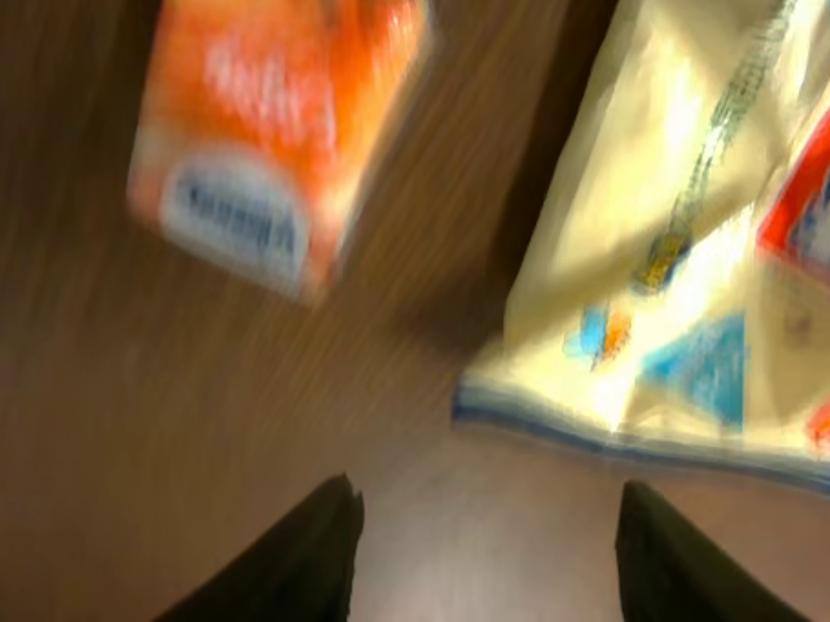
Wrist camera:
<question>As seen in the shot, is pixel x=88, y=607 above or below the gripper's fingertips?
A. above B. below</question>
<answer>B</answer>
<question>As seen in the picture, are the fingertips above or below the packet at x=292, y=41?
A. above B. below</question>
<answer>B</answer>
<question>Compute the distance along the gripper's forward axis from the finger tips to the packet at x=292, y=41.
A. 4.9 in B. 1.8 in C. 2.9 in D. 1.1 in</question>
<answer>C</answer>
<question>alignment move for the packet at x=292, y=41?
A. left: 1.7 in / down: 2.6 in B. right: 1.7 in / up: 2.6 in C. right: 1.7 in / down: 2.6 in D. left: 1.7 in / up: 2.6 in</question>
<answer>D</answer>
